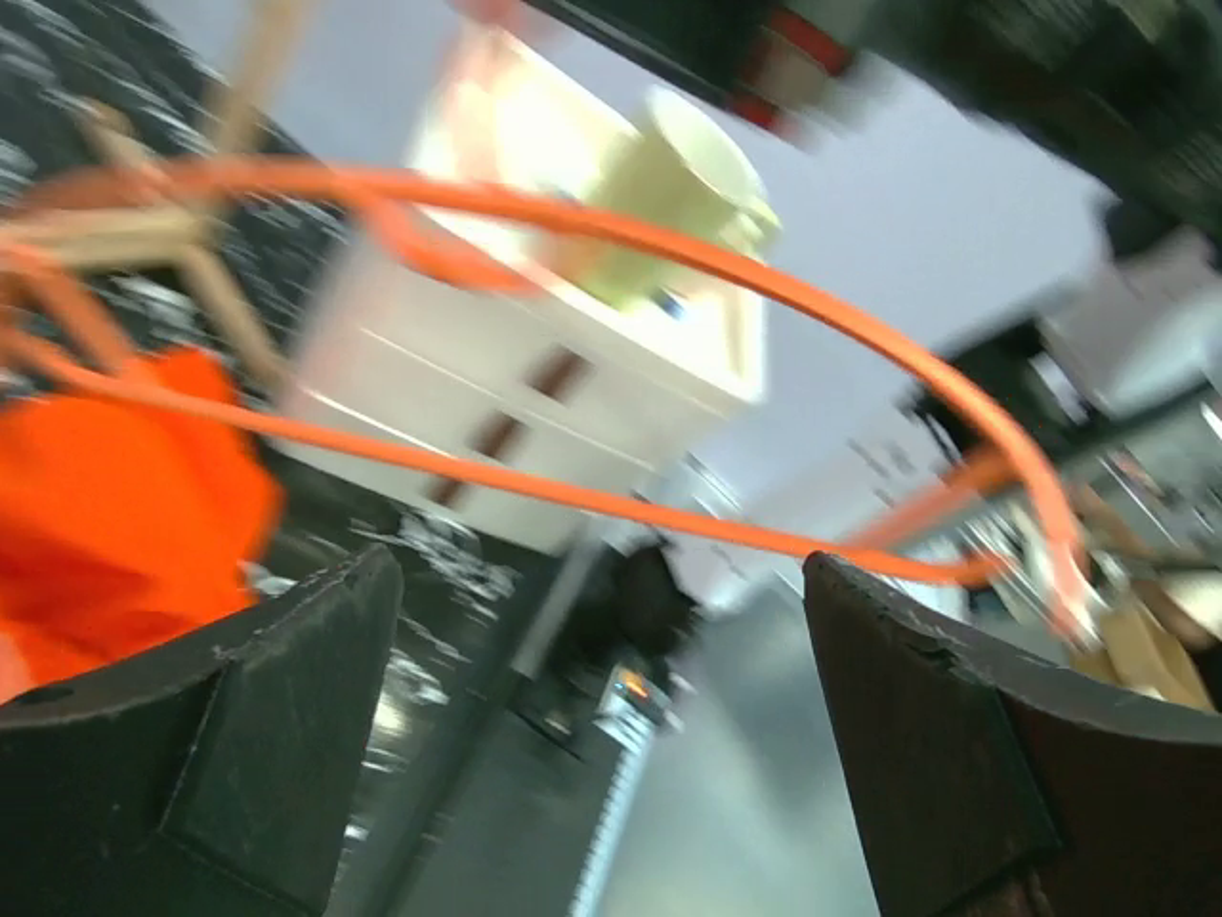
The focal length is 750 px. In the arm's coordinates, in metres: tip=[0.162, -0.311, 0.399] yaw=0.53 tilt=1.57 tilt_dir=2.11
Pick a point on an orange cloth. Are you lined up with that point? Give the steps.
Orange cloth: pixel (134, 507)
Where the gripper would land, going straight down: (162, 886)
Error right in the picture ≈ -0.092 m
Error up in the picture ≈ 0.167 m
Picture right, in the arm's axes = (cos(yaw), sin(yaw)) = (cos(0.53), sin(0.53)) = (0.863, 0.506)
Picture up, in the arm's axes = (-sin(yaw), cos(yaw)) = (-0.506, 0.863)
Move = error right · picture right + error up · picture up = -0.092 · (0.863, 0.506) + 0.167 · (-0.506, 0.863) = (-0.164, 0.098) m
New position = tip + move = (0.162, -0.311) + (-0.164, 0.098) = (-0.002, -0.213) m
Length of the move = √((-0.164)² + 0.098²) = 0.191 m
Lined up (within 0.02 m)? 0.191 ≥ 0.02, so no
